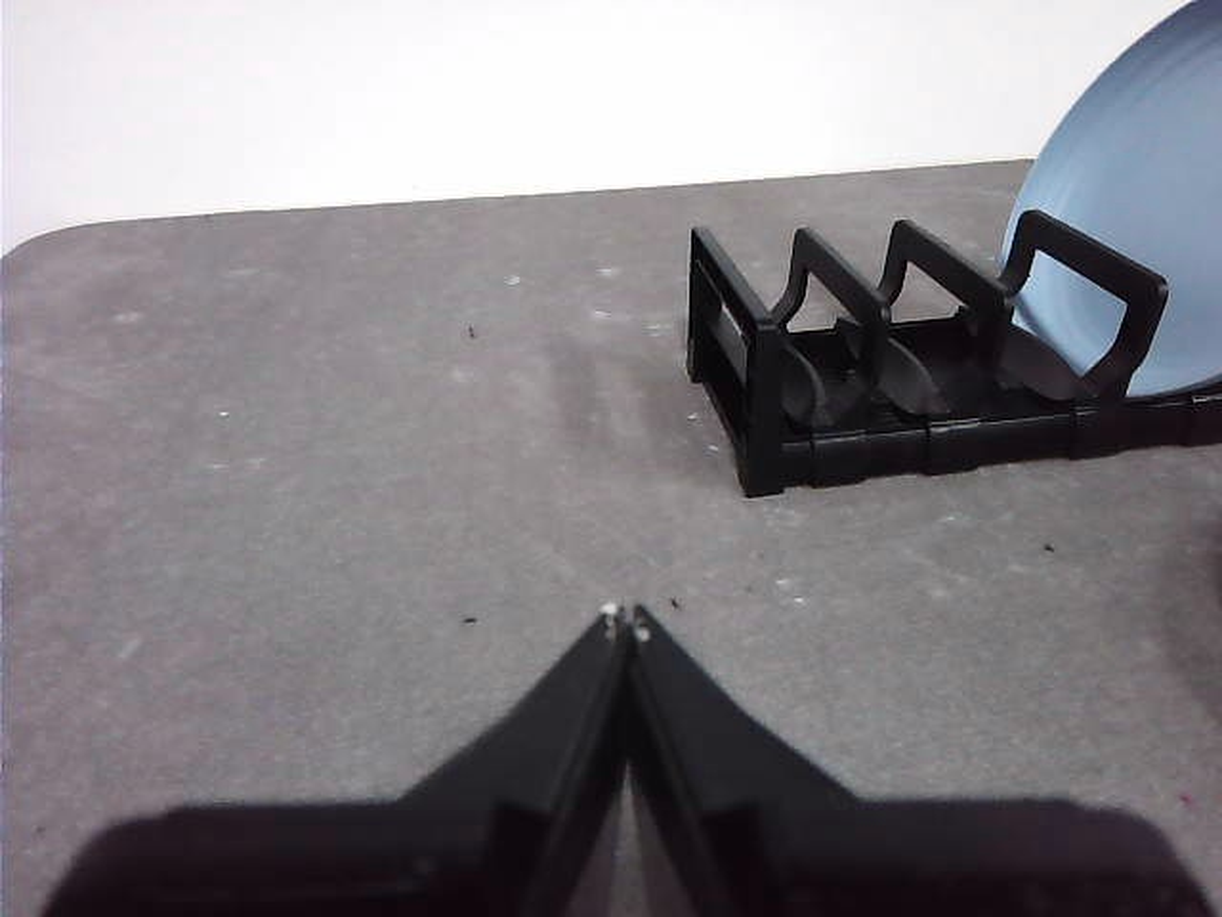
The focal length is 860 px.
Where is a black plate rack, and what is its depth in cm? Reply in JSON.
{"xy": [867, 396], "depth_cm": 36.7}
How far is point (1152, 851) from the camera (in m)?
0.053
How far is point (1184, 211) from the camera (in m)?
0.418
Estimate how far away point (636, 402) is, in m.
0.443
